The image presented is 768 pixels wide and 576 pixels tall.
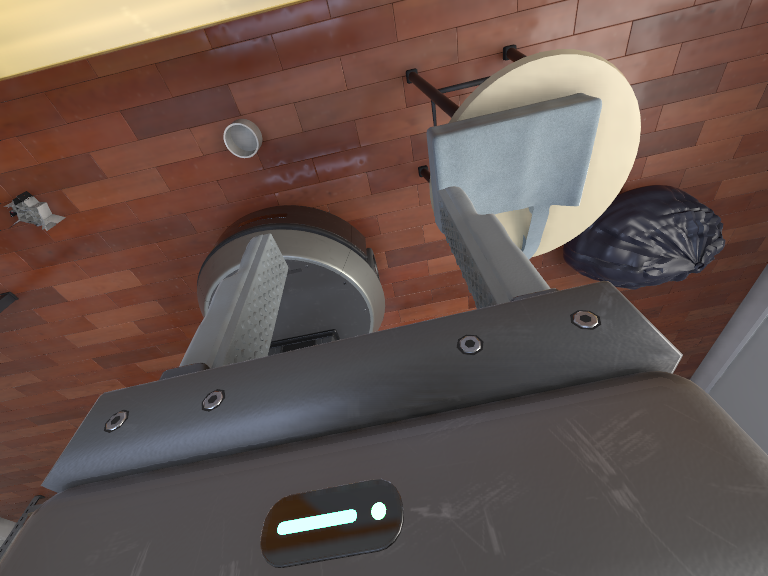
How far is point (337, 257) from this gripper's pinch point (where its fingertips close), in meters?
0.730

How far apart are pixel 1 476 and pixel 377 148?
276.0 cm

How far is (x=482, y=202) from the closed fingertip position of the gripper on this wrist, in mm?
423

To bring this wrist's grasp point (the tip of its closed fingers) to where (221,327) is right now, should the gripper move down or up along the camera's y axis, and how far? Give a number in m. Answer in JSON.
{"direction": "down", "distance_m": 0.038}

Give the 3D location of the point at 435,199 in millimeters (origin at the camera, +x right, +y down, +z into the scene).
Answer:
(82, -140, 523)

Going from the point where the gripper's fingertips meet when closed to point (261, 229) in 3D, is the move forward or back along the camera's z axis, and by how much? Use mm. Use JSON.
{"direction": "forward", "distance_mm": 702}

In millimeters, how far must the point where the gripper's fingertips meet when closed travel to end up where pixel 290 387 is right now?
99

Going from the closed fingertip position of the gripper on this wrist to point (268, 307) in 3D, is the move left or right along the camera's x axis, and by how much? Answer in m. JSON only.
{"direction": "left", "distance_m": 0.032}

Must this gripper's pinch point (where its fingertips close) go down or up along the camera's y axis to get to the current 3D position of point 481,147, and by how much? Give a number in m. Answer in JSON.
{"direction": "up", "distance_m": 0.168}

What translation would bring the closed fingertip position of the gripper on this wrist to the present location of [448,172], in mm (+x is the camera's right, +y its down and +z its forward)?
(104, -139, 321)

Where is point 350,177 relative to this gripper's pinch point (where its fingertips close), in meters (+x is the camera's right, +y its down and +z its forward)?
(-0.087, -0.298, 0.817)

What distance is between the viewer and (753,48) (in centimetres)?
84.5

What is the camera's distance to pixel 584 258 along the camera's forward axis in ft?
3.598

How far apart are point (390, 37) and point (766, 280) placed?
1.730 metres

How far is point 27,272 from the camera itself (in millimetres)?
1075

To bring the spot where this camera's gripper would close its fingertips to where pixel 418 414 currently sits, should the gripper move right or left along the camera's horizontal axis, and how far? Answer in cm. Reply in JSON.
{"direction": "right", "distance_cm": 1.7}

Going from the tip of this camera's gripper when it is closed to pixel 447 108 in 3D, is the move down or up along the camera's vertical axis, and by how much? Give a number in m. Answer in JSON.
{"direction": "up", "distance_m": 0.294}

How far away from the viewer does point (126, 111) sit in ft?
2.685

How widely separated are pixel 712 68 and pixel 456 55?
689 mm

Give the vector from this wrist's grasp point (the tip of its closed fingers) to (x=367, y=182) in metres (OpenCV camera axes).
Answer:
(-0.037, -0.288, 0.831)
